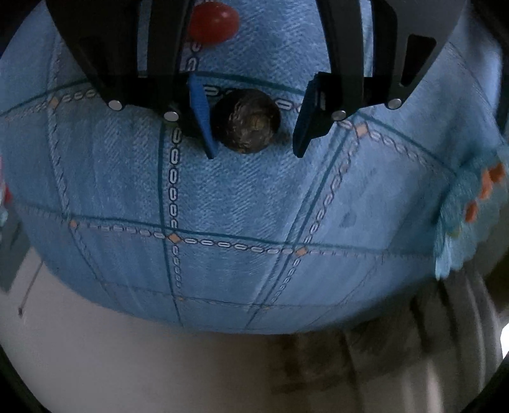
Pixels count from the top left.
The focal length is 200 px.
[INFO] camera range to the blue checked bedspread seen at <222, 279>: 21.2 cm
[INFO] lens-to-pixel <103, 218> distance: 15.0 cm
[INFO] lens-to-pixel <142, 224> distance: 16.1 cm
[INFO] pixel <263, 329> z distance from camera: 33.3 cm
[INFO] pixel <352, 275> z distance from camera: 22.6 cm
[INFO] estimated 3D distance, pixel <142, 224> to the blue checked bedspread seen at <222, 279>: 10.9 cm
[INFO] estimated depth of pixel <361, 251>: 19.9 cm
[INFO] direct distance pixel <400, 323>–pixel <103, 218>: 61.4 cm
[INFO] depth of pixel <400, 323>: 31.9 cm
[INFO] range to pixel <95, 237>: 16.1 cm
